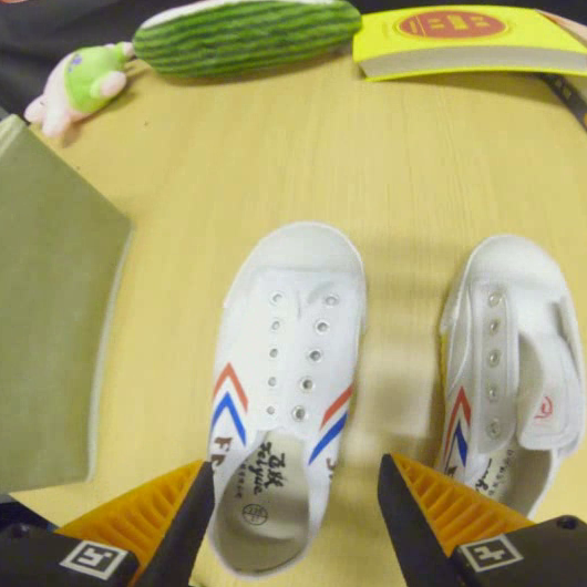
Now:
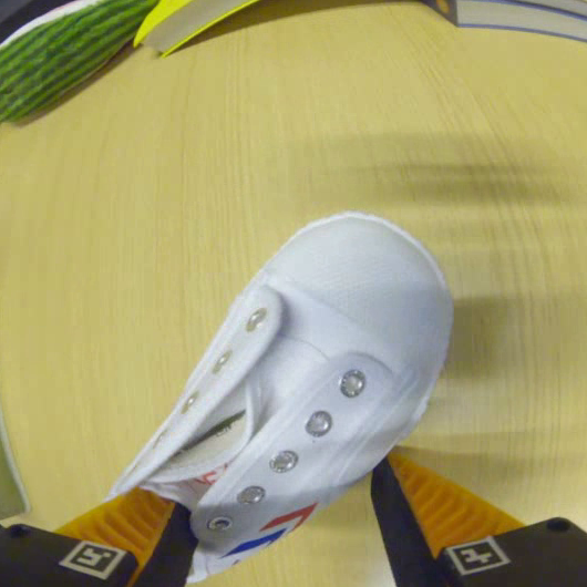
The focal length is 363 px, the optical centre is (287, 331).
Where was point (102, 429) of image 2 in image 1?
hidden
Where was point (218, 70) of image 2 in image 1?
[435, 116]
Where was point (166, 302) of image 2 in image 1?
[398, 283]
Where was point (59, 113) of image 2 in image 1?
[244, 88]
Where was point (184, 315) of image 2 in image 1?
[415, 296]
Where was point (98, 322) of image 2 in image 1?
hidden
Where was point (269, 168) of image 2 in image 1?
[488, 210]
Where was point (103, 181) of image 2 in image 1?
[325, 166]
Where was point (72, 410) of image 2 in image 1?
hidden
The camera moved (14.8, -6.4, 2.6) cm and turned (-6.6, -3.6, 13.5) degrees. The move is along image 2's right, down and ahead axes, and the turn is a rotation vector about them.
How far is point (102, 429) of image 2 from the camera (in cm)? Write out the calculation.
Same point in image 1: hidden, so can't triangulate
Depth: about 21.8 cm
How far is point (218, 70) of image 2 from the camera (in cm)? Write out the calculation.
Same point in image 1: (435, 116)
Lens distortion: too large to triangulate
Depth: about 20.6 cm
